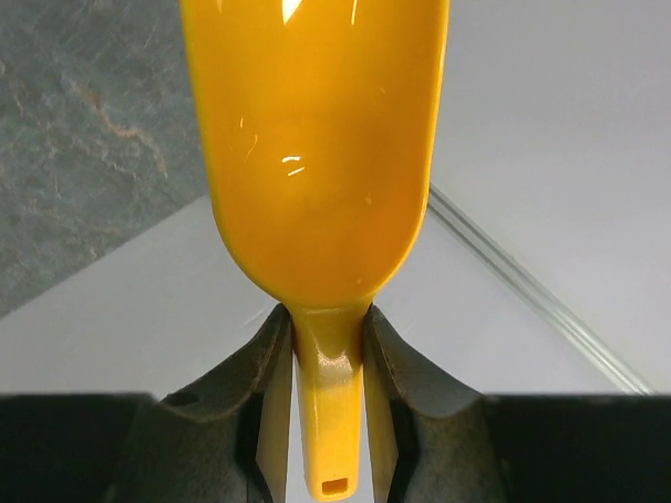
1. Depth reading at the spot at pixel (417, 488)?
About 2.5 inches.
2. From where this photo was taken, how far away is the spot at pixel (315, 248)?
Somewhere near 4.6 inches.
3. Tell me how far into the scene the spot at pixel (202, 177) sits, measured from the camera.
Depth: 21.4 inches.
4. Depth reading at the spot at pixel (220, 152)?
About 4.0 inches.
